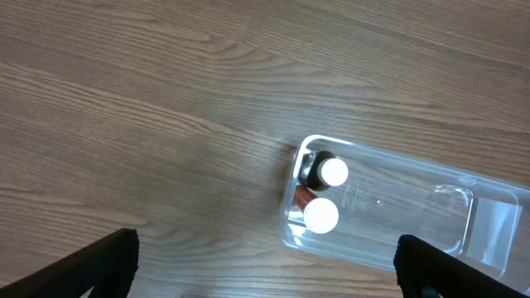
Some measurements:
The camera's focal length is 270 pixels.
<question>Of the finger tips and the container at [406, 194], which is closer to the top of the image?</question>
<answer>The container at [406, 194] is closer to the top edge than the finger tips.</answer>
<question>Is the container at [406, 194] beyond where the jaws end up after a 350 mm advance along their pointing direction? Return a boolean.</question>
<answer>False</answer>
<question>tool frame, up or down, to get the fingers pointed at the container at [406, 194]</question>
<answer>It's down.</answer>
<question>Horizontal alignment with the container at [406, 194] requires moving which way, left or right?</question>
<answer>Easy: right.</answer>
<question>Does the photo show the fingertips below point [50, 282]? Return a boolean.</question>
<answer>False.</answer>
